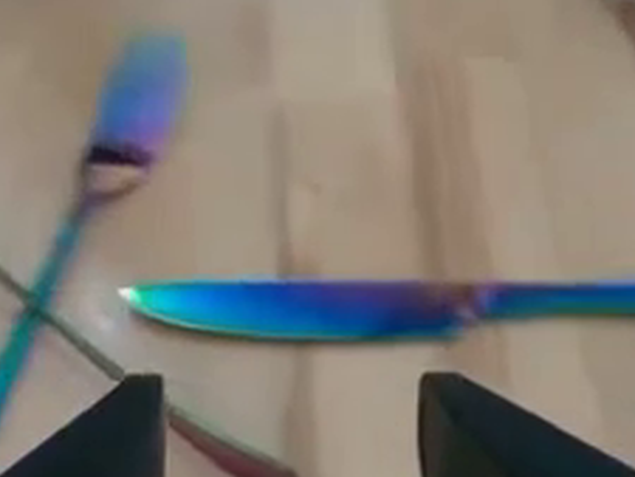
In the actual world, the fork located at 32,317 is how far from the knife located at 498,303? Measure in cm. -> 14.7 centimetres
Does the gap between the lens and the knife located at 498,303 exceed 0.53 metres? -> no
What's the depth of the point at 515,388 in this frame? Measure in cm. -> 28.0 centimetres
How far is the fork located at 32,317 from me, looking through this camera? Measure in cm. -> 28.0 centimetres
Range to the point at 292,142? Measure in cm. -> 33.1 centimetres
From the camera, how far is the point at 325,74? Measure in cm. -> 35.0 centimetres
